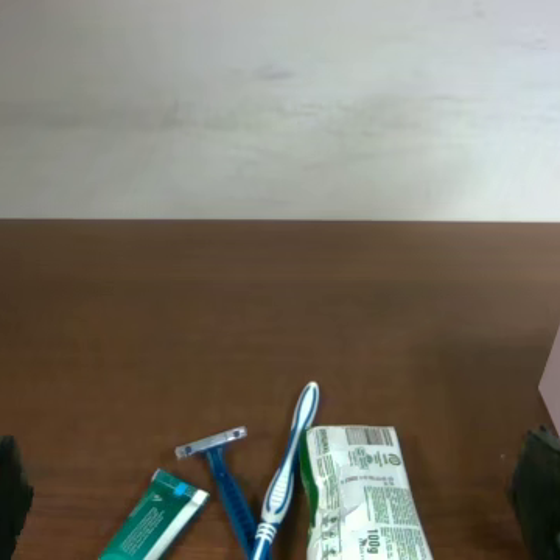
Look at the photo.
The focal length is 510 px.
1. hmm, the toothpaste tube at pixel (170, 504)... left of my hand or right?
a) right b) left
b
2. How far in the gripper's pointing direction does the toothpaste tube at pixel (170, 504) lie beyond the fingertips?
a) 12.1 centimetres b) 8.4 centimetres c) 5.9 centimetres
a
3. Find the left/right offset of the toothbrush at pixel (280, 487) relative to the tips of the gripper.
0.4 centimetres right
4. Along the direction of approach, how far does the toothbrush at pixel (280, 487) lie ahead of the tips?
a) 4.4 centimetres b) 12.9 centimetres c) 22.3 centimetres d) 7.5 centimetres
b
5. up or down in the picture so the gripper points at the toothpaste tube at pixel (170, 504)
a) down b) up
a
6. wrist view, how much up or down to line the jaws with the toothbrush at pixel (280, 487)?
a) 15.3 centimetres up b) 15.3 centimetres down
b
